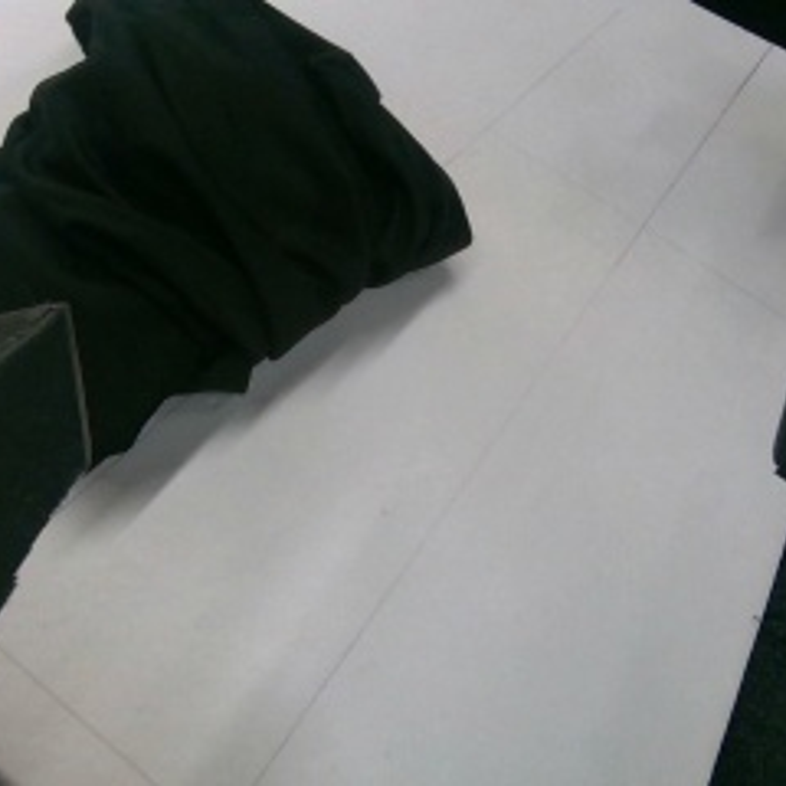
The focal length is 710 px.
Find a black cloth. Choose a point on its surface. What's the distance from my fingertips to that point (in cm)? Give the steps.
Where the fingertips would meet: pixel (418, 362), depth ≈ 10.8 cm
Black cloth: pixel (204, 188), depth ≈ 20.6 cm
Ahead = object depth − fingertip depth = 20.6 − 10.8 = 9.8 cm
Right of the fingertips ≈ -5.7 cm
Down from the fingertips ≈ -5.5 cm
Total distance = √(ahead² + right² + down²) = √(9.8² + (-5.7)² + (-5.5)²) = 12.6 cm
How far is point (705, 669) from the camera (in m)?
0.23
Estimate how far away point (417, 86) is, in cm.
36.5
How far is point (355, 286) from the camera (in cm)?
24.1
